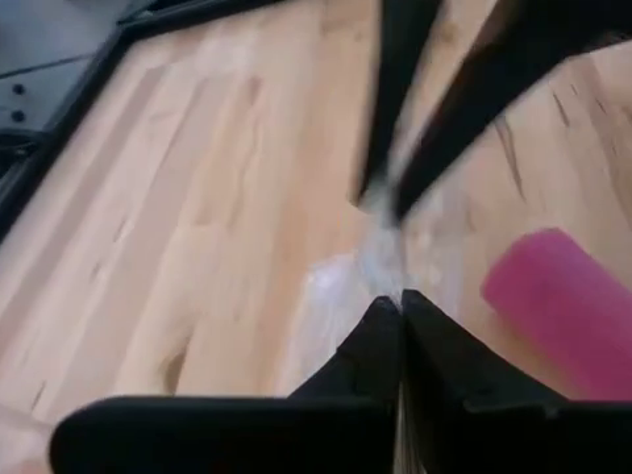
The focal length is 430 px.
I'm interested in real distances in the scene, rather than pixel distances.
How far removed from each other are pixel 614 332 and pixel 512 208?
0.322 ft

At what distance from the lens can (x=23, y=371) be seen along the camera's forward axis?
1.015 feet

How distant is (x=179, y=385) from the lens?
0.257m

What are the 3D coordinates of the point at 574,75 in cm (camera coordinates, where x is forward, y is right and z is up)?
(28.4, 18.3, 11.5)

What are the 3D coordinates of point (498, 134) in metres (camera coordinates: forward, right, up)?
(0.279, 0.124, 0.069)

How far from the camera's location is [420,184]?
115 mm

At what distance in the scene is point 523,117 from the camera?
0.279 meters

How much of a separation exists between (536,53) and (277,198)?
0.784 ft

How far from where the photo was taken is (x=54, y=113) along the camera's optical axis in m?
0.488

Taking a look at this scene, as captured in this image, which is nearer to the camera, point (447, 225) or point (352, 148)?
point (447, 225)

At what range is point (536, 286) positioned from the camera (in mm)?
185

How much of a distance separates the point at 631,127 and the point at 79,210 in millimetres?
434

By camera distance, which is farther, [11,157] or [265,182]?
[11,157]

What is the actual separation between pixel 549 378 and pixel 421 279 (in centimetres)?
8.2

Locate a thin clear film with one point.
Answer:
(390, 237)

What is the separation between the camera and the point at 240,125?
0.389 m

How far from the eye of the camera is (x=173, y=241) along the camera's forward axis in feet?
1.087

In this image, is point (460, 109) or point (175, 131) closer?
point (460, 109)
